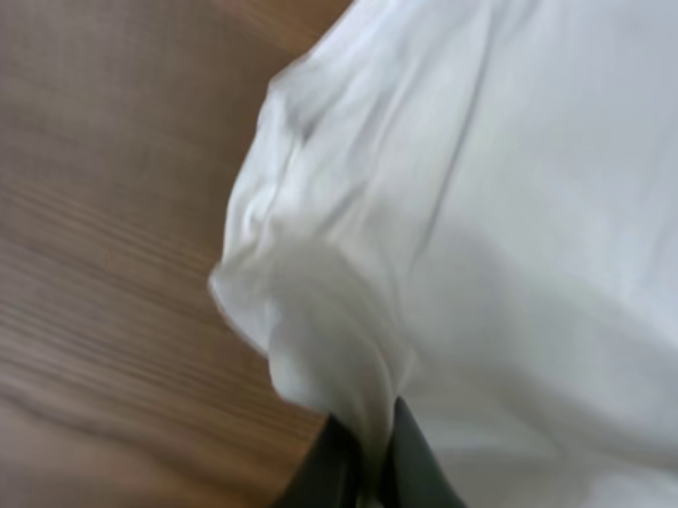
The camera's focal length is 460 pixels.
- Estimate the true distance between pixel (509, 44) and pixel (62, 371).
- 31.6 centimeters
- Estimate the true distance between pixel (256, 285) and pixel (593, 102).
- 24.1 centimeters
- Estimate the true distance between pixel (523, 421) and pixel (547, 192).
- 15.2 centimeters
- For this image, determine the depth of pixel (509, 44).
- 26.5 centimeters
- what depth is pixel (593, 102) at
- 28.1 centimeters
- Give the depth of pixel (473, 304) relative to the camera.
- 29.0 centimeters
